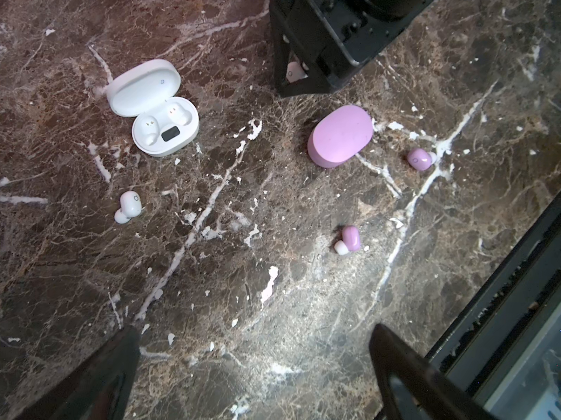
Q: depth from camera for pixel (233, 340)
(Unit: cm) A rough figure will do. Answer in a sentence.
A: Pixel (233, 340) sits 20 centimetres from the camera.
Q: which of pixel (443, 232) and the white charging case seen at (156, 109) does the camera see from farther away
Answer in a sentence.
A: Of pixel (443, 232) and the white charging case seen at (156, 109), the camera is farther from pixel (443, 232).
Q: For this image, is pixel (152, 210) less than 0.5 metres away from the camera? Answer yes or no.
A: yes
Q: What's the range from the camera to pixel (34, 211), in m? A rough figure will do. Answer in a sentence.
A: In camera coordinates, pixel (34, 211) has a depth of 0.18 metres.
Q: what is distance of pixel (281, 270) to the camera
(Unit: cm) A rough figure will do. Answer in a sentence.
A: Pixel (281, 270) is at a depth of 22 centimetres.
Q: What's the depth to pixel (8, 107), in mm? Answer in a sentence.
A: The z-distance from the camera to pixel (8, 107) is 186 millimetres.
